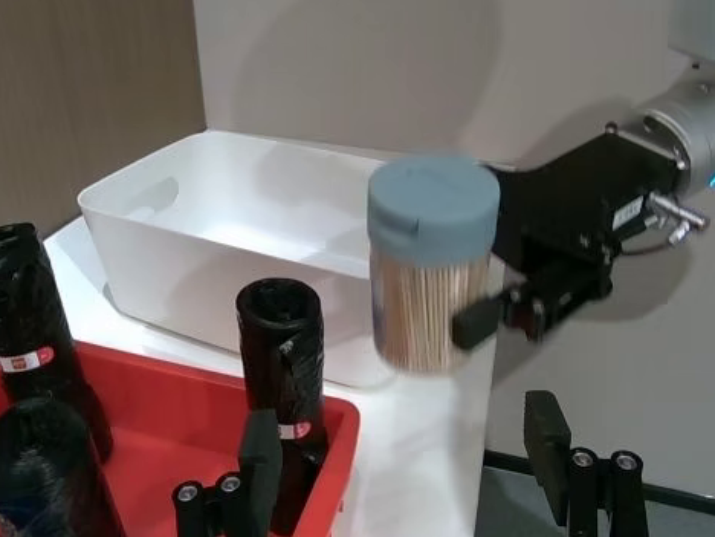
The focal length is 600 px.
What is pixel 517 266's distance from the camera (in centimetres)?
27.5

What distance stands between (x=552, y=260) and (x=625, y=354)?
86.5 centimetres

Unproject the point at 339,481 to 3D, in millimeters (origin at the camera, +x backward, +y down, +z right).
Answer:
(-327, 112, -9)

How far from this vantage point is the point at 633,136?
30.7 cm

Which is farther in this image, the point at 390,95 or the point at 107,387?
the point at 390,95

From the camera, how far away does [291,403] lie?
1.047 ft

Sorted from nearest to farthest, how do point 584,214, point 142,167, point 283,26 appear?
point 584,214 → point 142,167 → point 283,26

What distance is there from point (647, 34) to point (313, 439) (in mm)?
683

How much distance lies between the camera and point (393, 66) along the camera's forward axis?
83.3 cm

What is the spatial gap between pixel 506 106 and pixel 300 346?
0.633 meters

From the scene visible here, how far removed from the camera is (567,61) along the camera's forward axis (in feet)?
2.543

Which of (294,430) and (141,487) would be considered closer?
(294,430)

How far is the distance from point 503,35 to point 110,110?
1.683 feet

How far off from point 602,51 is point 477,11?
173mm

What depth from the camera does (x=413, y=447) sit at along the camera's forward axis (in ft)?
1.425

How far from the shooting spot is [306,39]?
842 millimetres

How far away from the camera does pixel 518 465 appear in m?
1.220

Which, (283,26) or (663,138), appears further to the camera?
(283,26)

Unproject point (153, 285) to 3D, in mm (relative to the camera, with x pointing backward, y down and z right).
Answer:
(-508, 13, -169)

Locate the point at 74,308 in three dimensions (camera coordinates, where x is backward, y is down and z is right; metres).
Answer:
(-0.566, 0.036, -0.261)

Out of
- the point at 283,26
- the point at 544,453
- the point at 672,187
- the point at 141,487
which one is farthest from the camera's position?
the point at 283,26

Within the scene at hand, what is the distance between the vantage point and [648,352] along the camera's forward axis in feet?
3.317

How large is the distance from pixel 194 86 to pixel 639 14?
2.072 ft
